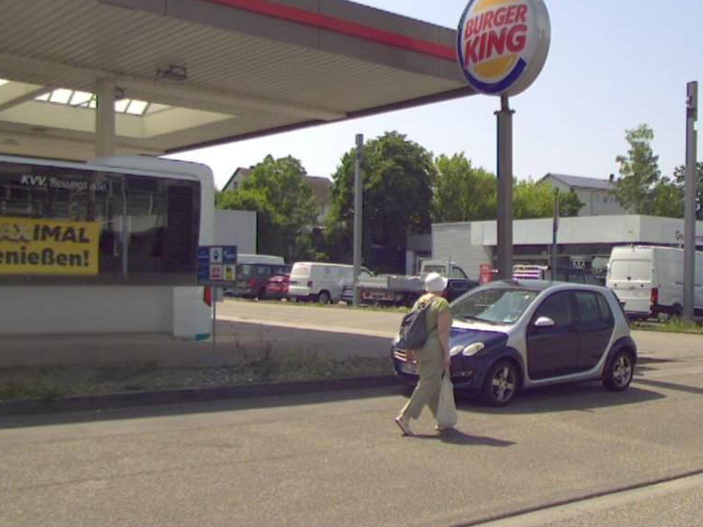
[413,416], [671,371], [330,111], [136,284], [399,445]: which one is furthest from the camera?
[330,111]

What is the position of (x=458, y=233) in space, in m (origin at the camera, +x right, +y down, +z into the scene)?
(6.03, -1.60, 50.49)

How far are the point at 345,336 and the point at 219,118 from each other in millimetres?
6203

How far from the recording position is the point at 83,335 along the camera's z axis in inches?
519

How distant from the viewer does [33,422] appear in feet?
29.3

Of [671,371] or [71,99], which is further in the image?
[71,99]

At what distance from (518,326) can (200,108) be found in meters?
12.3

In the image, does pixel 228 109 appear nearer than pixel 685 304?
Yes

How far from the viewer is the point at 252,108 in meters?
21.1

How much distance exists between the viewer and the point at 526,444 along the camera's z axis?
8.65 meters

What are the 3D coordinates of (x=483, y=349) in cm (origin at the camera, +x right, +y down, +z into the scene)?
(158, 99, 1075)

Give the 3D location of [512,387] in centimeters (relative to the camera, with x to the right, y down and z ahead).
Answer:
(200, 147, 1109)

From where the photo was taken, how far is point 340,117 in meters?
21.5

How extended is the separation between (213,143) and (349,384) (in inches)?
611

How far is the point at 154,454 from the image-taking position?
25.5 ft

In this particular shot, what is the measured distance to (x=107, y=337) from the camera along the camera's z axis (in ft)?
43.7

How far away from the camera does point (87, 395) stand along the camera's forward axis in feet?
32.0

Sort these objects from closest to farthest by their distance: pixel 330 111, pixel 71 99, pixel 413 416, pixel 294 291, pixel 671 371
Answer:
pixel 413 416 < pixel 671 371 < pixel 330 111 < pixel 71 99 < pixel 294 291

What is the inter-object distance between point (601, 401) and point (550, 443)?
2.85 metres

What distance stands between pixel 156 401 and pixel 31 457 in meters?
2.64

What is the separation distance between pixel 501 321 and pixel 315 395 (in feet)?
8.13

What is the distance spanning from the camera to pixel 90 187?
43.4 ft
